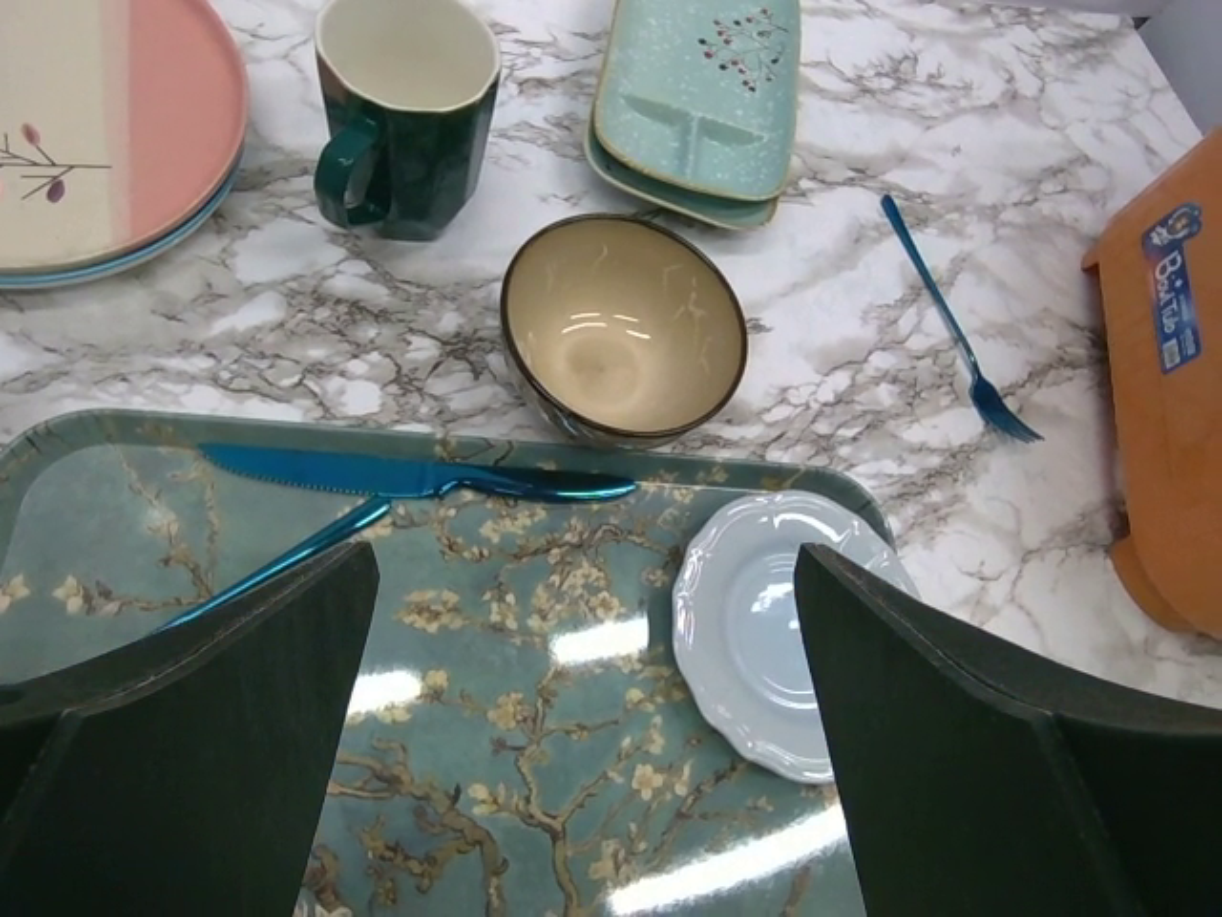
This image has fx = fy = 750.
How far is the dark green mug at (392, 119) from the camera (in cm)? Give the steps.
Physical size: about 7.5 cm
Opposite edges: (330, 119), (490, 121)
Size in the image = sqrt((490 - 330)^2 + (121 - 119)^2) = 160 px
Distance = focal length * physical size / size in the image = 750 * 7.5 / 160 = 35.2 cm
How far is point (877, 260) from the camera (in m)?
0.535
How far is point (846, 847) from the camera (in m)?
0.370
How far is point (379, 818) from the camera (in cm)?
32.0
